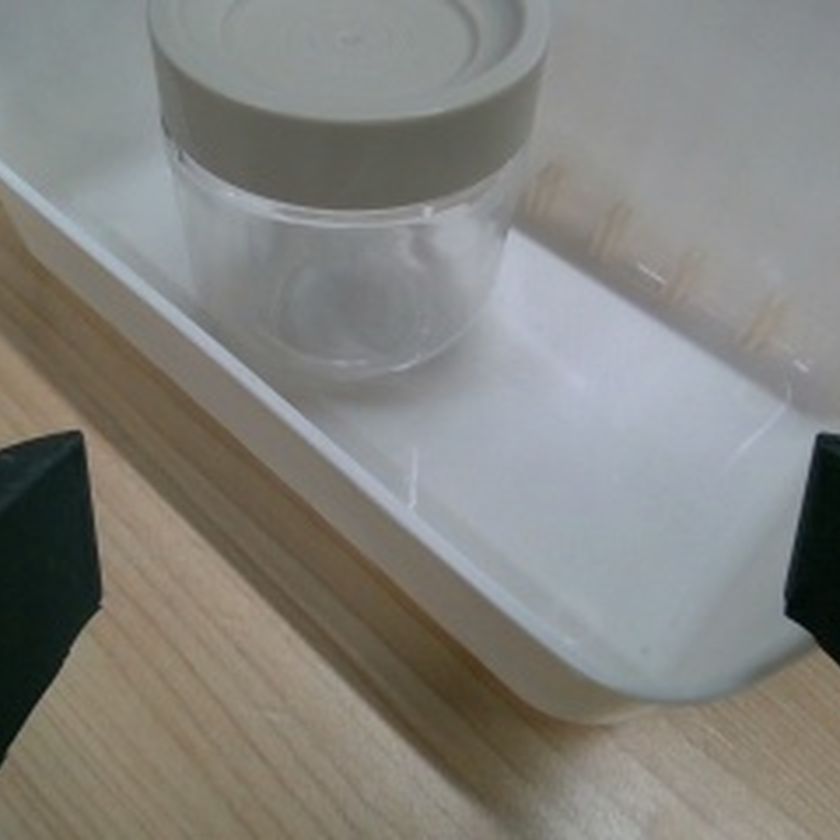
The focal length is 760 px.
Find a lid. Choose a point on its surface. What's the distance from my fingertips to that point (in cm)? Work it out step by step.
Where the fingertips would meet: at (433, 463), depth ≈ 11.2 cm
Lid: at (351, 103), depth ≈ 13.2 cm
Forward = object depth - fingertip depth = 13.2 - 11.2 = 2.0 cm
Right of the fingertips ≈ -1.3 cm
Down from the fingertips ≈ -6.1 cm
Straight-line distance = √(forward² + right² + down²) = √(2.0² + (-1.3)² + (-6.1)²) = 6.5 cm
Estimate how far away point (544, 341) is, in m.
0.218
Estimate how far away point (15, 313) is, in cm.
21.9
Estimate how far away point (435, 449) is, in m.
0.197
